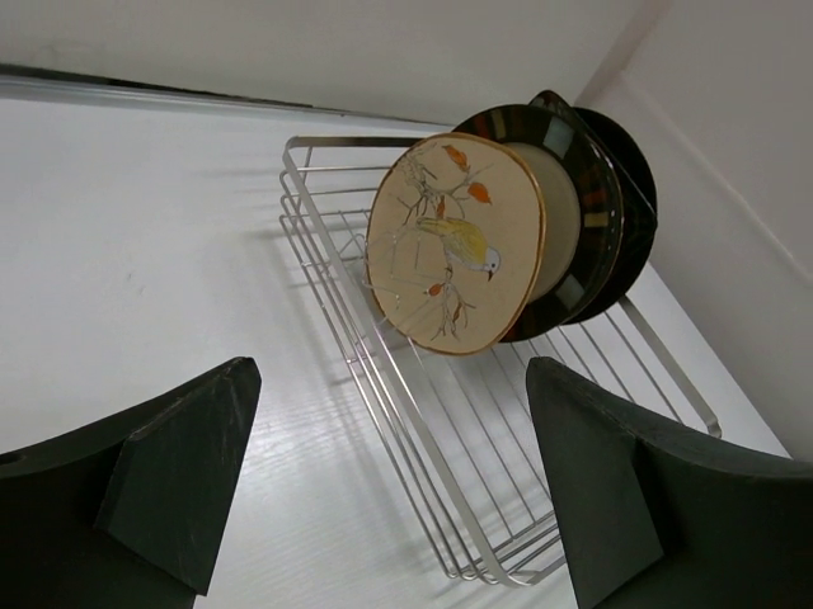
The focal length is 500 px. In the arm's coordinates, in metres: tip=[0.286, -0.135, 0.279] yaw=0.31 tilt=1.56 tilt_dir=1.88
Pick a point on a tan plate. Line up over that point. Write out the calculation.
Tan plate: at (455, 231)
Where the gripper would land: (245, 556)
Gap right in the picture ≈ 0.118 m
Gap up in the picture ≈ 0.259 m
Picture right, in the arm's axes = (cos(yaw), sin(yaw)) = (cos(0.31), sin(0.31)) = (0.952, 0.305)
Picture up, in the arm's axes = (-sin(yaw), cos(yaw)) = (-0.305, 0.952)
Move = gap right × picture right + gap up × picture up = 0.118 × (0.952, 0.305) + 0.259 × (-0.305, 0.952) = (0.033, 0.283) m
Goal = tip + move = (0.286, -0.135) + (0.033, 0.283) = (0.319, 0.148) m
Distance to move = √(0.033² + 0.283²) = 0.285 m
Already lined up (within 0.02 m)? 0.285 ≥ 0.02, so no
